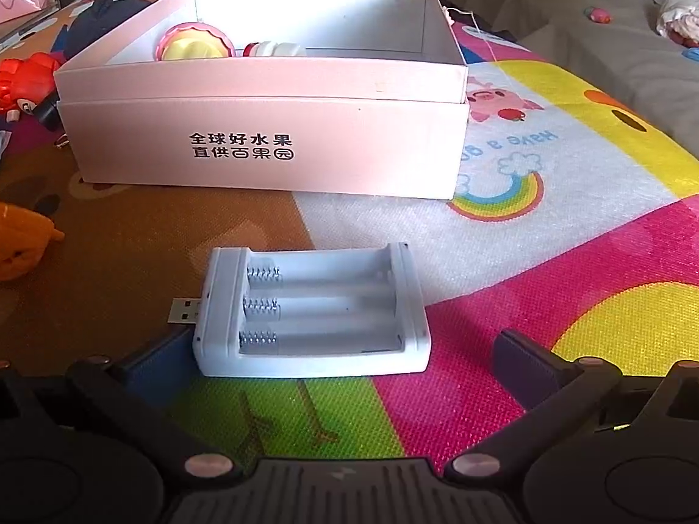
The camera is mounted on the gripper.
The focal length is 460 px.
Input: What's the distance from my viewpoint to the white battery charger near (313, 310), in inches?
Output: Roughly 6.1 in.
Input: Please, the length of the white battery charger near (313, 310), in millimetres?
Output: around 73 mm
